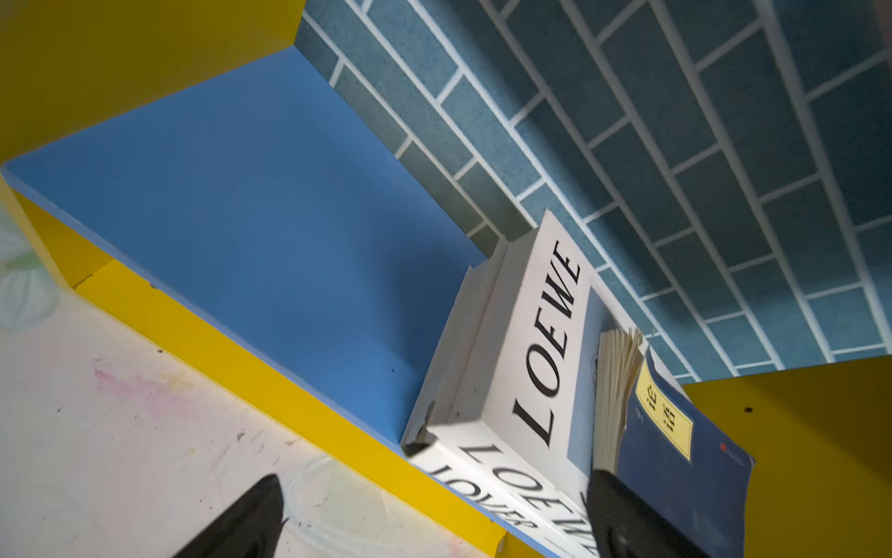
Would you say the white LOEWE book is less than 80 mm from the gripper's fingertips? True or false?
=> True
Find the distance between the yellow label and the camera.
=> Around 245 mm
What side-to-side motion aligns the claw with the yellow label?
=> 191 mm to the right
